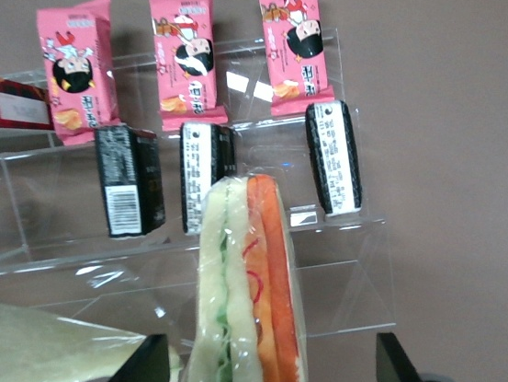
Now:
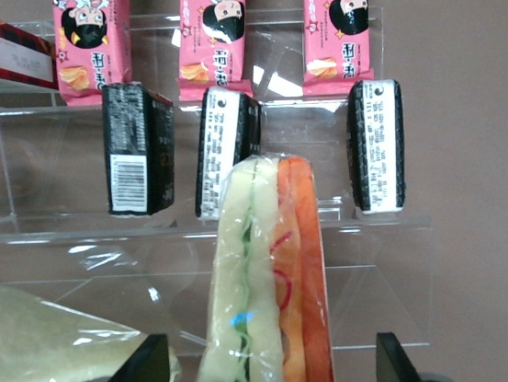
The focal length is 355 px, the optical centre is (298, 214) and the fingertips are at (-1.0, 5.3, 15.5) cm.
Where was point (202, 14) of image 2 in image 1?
[175, 53]
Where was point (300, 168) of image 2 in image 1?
[266, 184]
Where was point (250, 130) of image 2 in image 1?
[223, 154]
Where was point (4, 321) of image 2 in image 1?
[29, 336]
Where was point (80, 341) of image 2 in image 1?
[94, 347]
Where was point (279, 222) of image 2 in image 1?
[249, 231]
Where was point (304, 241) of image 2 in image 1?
[270, 245]
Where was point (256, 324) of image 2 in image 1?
[234, 316]
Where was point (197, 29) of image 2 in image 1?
[172, 67]
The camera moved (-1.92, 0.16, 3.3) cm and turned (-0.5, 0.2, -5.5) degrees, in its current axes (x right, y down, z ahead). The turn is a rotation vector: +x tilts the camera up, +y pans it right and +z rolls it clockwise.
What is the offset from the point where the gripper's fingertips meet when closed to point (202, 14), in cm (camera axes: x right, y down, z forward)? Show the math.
Same point in image 1: (175, 53)
Lens distortion: small
With the camera's turn undone = (175, 53) rotated by (0.5, -0.2, 5.5) degrees = (189, 38)
Parallax in y = 38 − 14 = 24 px
Pixels from centre = 38 − 214 = -176 px
Depth = (focal length × move down − pixels from centre × move ahead) ÷ parallax = (355 × 0.16 − (-176) × 3.3) ÷ 24 = (56.8 − (-580.8)) ÷ 24 = 637.6 ÷ 24 = 26.6 cm
Right of the camera ≈ -7.2 cm
Down from the camera ≈ -15.2 cm
From the fingertips = (right, down, depth) − fingertips = (-7.2, -15.2, 26.6) − (-1.0, 5.3, 15.5) = (-6.2, -20.5, 11.1) cm
Between the fingers? no
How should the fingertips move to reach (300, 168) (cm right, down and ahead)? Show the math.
Same point in image 1: (266, 184)
Lens distortion: small
With the camera's turn undone = (266, 184) rotated by (0.5, -0.2, 5.5) degrees = (268, 178)
Parallax in x = 268 − 300 = -32 px
Pixels from centre = 268 − 298 = -30 px
Depth = (focal length × move right − pixels from centre × move ahead) ÷ parallax = (355 × (-1.92) − (-30) × 3.3) ÷ (-32) = (-681.6 − (-99)) ÷ (-32) = -582.6 ÷ (-32) = 18.2 cm
Right of the camera = (x − centre x) × depth ÷ focal length = (300 − 298) × 18.2 ÷ 355 = 0.1 cm
Down from the camera = (y − centre y) × depth ÷ focal length = (168 − 214) × 18.2 ÷ 355 = -2.4 cm
From the fingertips = (right, down, depth) − fingertips = (0.1, -2.4, 18.2) − (-1.0, 5.3, 15.5) = (1.1, -7.7, 2.7) cm
Between the fingers? no
